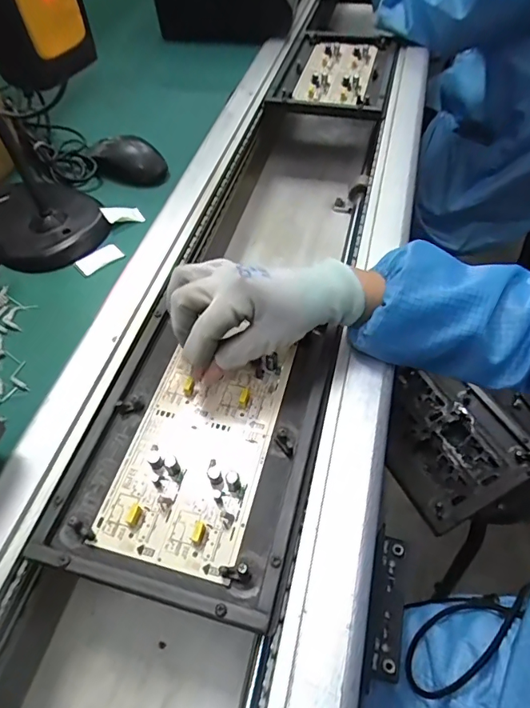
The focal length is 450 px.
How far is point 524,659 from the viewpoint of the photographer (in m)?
0.30

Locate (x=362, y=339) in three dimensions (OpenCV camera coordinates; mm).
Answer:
(78, -11, 362)

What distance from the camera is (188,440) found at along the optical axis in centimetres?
35.7

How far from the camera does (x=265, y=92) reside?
647mm

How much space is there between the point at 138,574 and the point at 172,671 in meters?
0.13

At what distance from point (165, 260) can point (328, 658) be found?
0.37m

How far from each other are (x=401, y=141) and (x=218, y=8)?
411 millimetres

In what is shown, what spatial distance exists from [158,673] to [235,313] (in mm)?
292

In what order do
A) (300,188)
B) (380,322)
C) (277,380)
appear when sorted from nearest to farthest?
1. (380,322)
2. (277,380)
3. (300,188)

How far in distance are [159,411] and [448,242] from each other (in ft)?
3.11

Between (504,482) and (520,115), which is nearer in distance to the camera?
(504,482)

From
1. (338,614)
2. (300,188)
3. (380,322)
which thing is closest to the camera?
(338,614)

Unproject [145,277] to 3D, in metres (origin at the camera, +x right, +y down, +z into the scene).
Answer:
(-0.121, -0.077, 0.455)

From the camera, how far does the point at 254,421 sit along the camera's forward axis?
0.36 m

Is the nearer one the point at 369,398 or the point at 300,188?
the point at 369,398

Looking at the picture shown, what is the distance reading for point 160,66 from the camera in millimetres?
776

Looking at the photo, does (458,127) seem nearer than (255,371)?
No

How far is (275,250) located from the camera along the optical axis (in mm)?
662

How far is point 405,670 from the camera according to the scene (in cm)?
44.4

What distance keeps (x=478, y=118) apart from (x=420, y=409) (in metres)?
0.70

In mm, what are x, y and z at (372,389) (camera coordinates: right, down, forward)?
(87, 29, 367)

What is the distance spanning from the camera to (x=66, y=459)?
13.64 inches

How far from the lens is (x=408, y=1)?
656 millimetres
